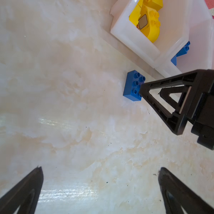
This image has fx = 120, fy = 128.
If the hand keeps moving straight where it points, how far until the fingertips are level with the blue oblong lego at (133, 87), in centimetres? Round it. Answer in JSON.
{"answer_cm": 15}
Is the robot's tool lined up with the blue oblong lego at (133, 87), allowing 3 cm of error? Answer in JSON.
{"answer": false}
